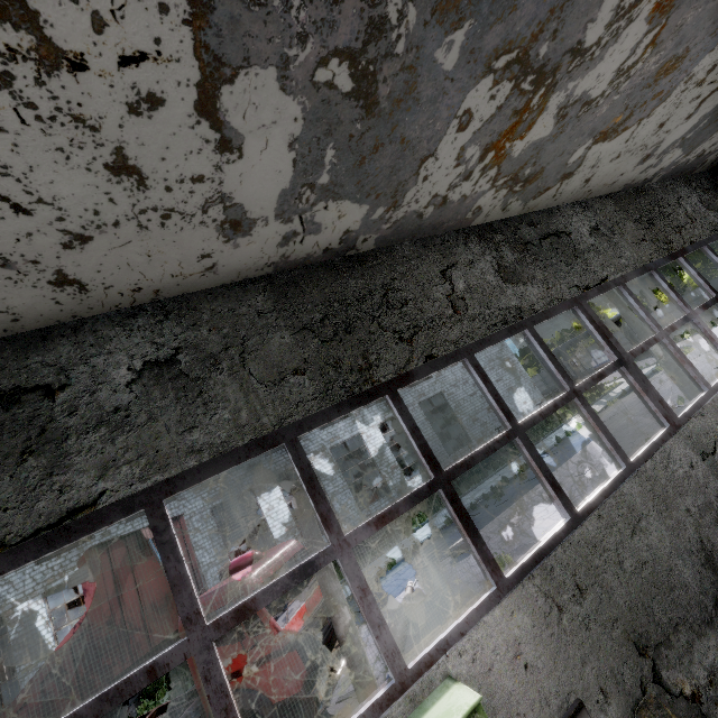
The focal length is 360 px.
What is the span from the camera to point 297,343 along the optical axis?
4098 mm

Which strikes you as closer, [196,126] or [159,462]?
[196,126]

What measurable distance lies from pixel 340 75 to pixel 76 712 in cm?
486

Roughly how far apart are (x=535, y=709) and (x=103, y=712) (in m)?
3.50

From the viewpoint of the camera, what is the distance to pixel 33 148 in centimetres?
214

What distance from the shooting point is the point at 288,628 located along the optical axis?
714 centimetres

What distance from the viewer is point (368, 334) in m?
4.44

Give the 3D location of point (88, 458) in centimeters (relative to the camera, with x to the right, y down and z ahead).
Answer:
(-230, 84, 305)

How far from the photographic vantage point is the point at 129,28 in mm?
1897

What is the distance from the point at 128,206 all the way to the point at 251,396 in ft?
6.33

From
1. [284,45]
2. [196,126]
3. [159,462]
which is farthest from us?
[159,462]

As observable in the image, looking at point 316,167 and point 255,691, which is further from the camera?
point 255,691

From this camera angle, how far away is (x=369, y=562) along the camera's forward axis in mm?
18922

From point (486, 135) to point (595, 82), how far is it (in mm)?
1520

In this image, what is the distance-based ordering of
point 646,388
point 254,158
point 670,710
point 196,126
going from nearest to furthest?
point 196,126
point 254,158
point 670,710
point 646,388

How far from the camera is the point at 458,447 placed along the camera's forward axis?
3500cm

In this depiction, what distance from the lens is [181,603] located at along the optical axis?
2.85 metres

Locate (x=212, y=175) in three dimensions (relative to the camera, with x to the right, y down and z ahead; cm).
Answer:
(-117, -147, 287)

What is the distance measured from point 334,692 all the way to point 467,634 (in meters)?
8.38

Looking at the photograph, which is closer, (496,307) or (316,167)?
(316,167)

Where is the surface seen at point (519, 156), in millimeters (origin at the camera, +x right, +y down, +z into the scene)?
(2177, -2739, 4855)

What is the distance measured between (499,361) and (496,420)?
6.48 metres

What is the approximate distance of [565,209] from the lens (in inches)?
281
